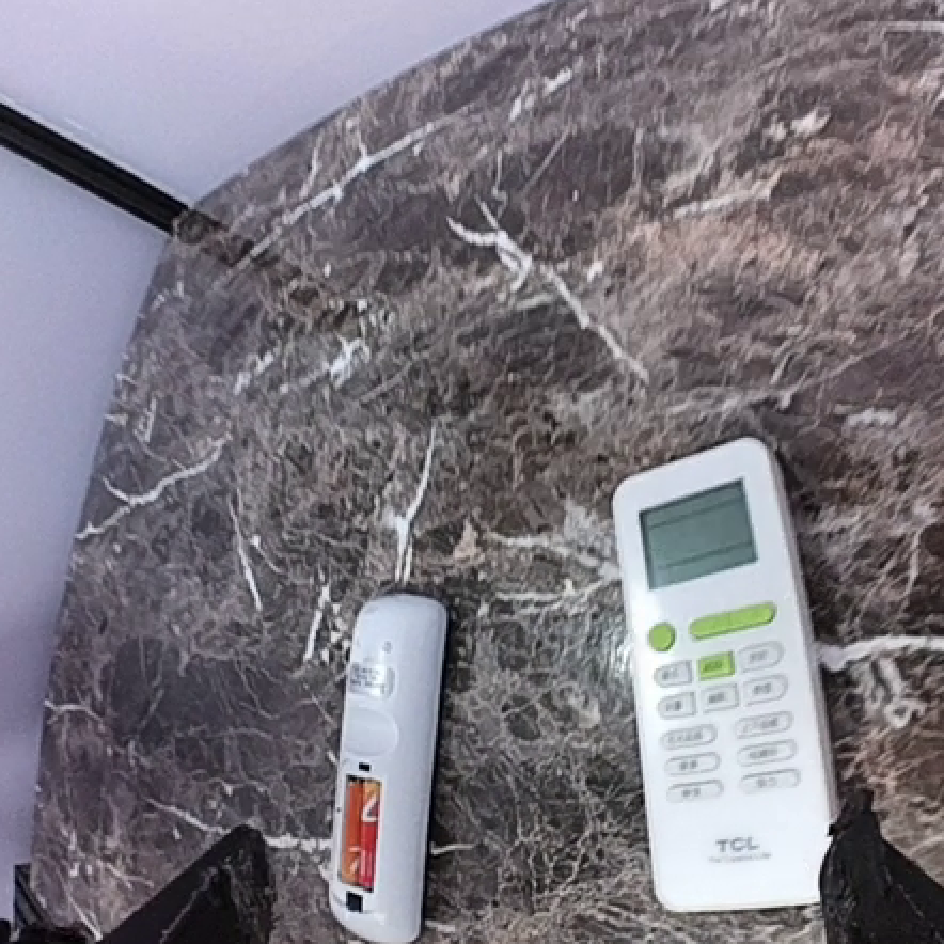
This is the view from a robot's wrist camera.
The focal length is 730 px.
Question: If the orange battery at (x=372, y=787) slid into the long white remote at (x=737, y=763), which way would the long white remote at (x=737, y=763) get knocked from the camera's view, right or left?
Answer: Right

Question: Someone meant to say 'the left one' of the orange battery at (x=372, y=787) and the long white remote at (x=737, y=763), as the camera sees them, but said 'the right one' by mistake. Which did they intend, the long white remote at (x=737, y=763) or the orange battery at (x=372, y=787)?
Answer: The orange battery

